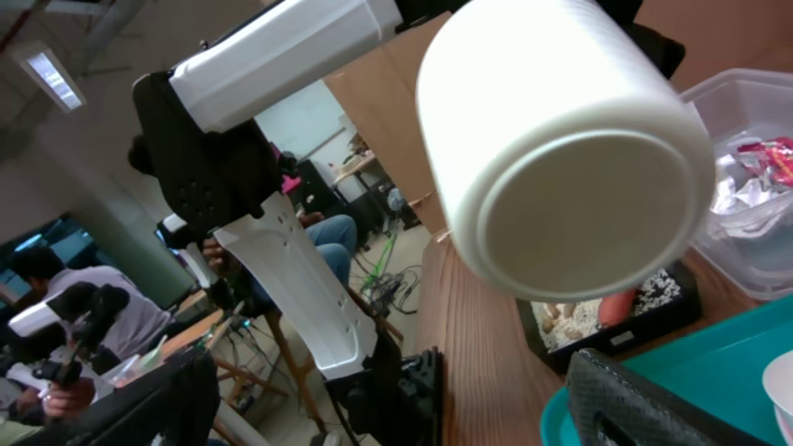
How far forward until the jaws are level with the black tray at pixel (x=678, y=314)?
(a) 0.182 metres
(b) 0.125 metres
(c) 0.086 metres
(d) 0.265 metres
d
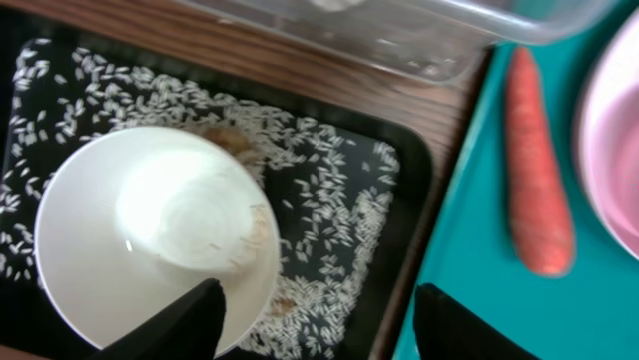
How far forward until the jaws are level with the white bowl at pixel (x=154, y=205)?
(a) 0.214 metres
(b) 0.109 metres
b
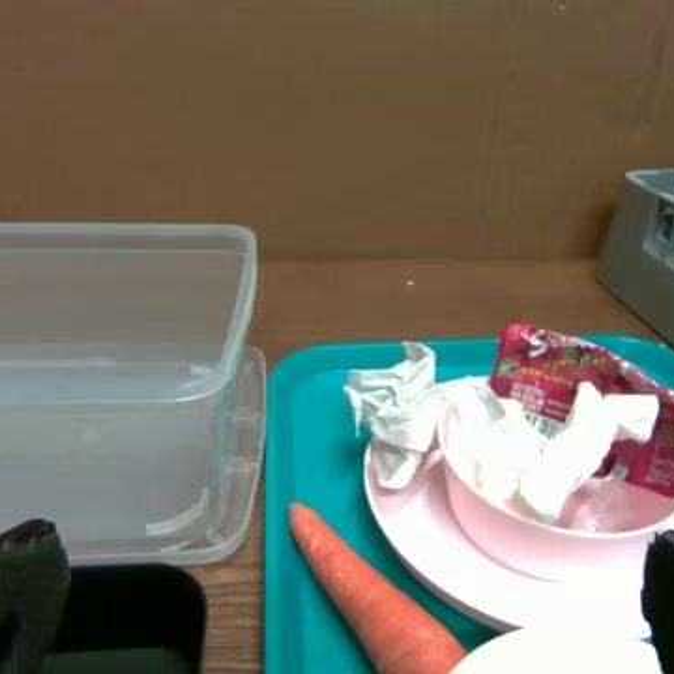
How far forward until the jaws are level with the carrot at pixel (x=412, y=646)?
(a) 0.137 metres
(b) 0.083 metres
b
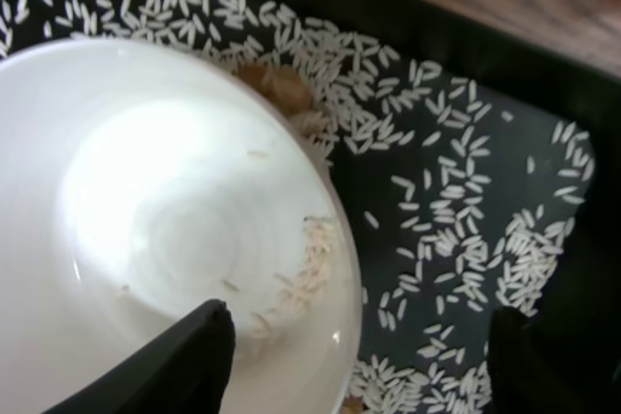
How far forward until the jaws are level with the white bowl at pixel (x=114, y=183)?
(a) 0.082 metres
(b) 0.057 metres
b
